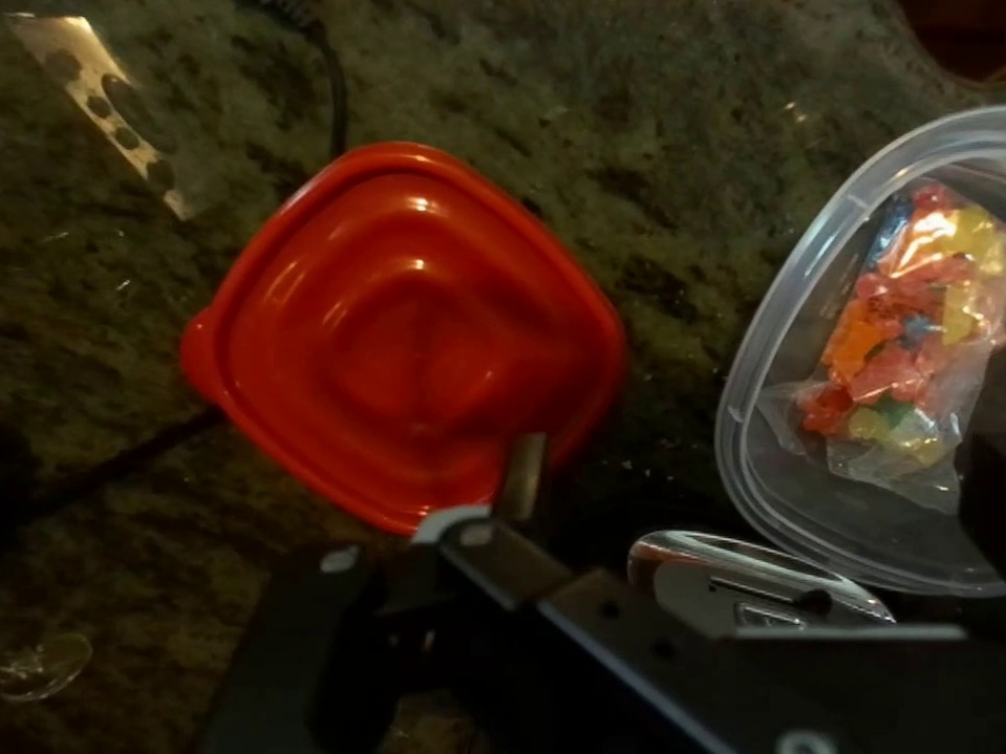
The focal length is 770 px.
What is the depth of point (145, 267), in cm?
32.4
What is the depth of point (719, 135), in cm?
30.3
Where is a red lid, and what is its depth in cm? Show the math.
Location: (408, 324)
Opposite edges: (260, 231), (568, 459)
Apparent size = √((568 − 260)² + (459 − 231)²) = 383 px
Physical size ≈ 15.8 cm
Depth = focal length × physical size ÷ apparent size = 770 × 15.8 ÷ 383 = 31.8 cm
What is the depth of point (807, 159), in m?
0.307
